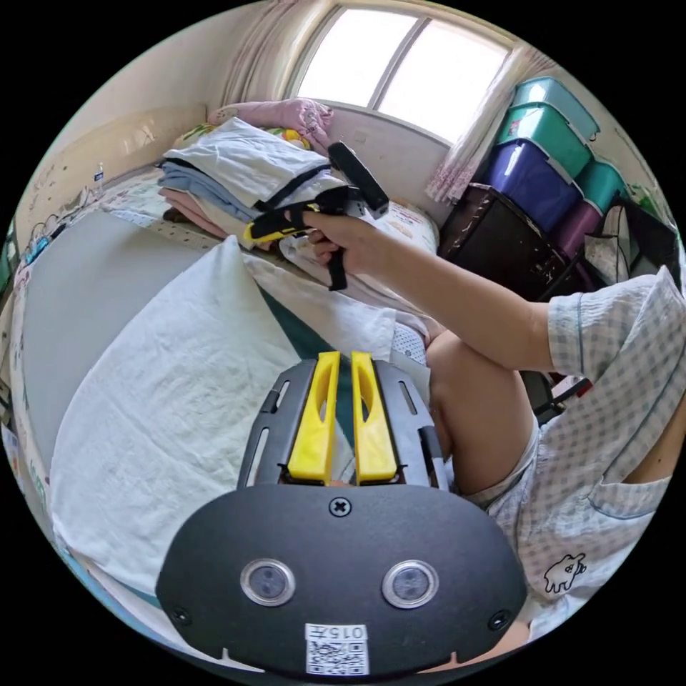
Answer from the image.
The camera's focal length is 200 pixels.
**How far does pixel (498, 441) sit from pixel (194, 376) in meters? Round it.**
0.46m

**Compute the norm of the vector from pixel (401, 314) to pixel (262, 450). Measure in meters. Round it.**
0.35m

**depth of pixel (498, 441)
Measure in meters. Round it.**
0.27m

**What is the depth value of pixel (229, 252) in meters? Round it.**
0.29m

